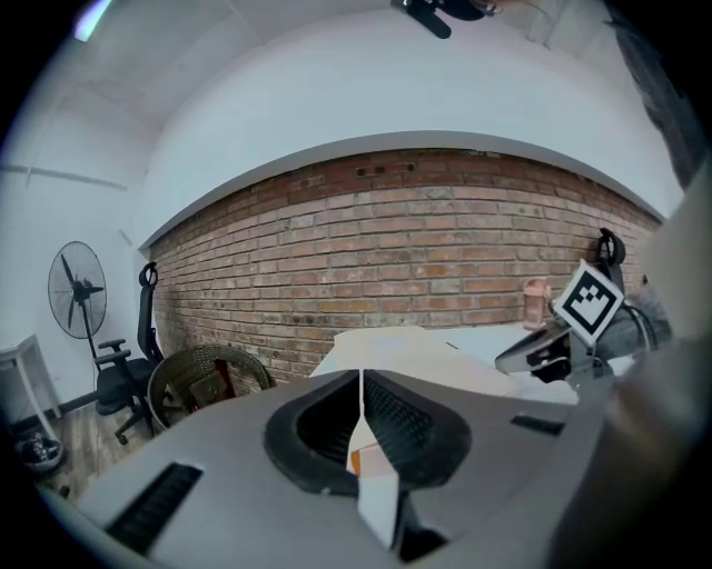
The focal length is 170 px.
* **pixel of the brick wall:** [389, 243]
* **the spot at [216, 356] z distance from camera:** 67 centimeters
